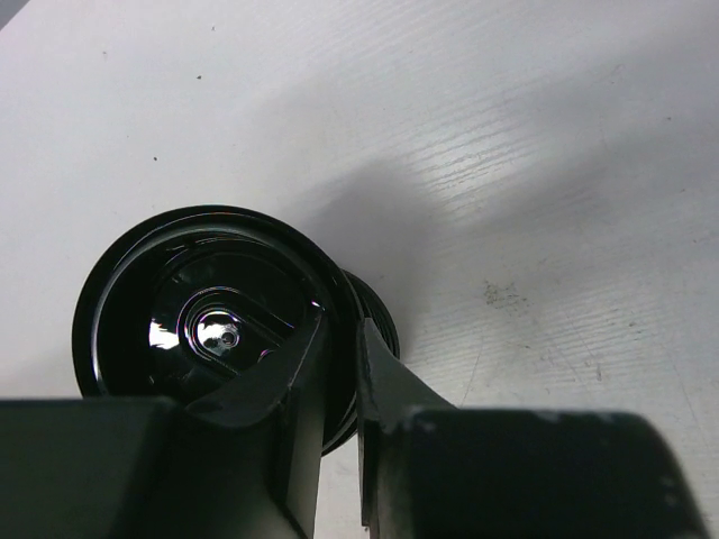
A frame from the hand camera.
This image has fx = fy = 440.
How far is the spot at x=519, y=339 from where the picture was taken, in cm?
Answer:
21.2 cm or so.
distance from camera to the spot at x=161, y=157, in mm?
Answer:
That's 266 mm.
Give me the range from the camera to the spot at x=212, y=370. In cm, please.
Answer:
15.5 cm or so.
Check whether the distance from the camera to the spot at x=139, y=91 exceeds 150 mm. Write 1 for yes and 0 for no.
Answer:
1
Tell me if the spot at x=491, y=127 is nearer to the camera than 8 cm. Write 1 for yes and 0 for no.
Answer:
0
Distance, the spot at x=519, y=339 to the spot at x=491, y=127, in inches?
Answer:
It's about 3.9 in.
